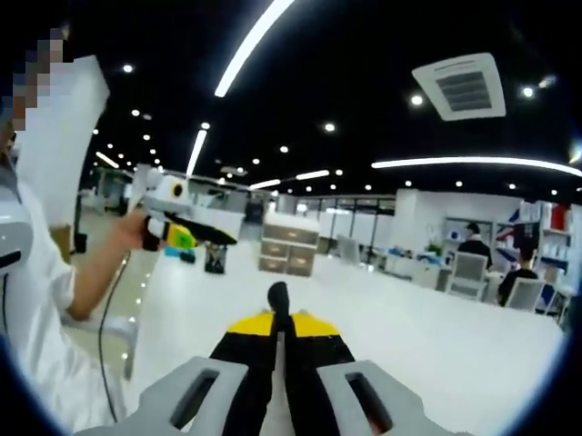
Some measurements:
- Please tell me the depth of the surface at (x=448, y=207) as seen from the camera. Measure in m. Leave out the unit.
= 3.70
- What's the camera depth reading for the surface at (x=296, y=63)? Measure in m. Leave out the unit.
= 1.66
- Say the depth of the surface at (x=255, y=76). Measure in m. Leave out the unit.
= 2.00
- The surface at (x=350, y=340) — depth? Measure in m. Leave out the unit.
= 0.34
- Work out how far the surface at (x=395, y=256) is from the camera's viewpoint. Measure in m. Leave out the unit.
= 2.64
